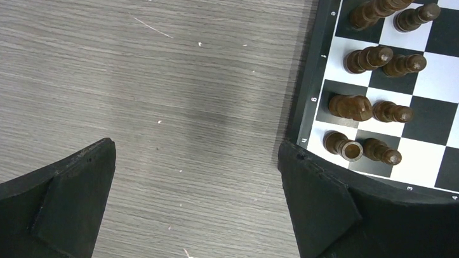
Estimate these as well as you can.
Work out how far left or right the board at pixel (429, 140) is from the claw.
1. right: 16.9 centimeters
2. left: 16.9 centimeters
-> 1
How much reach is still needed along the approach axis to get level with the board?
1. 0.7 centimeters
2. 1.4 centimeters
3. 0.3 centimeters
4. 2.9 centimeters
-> 4
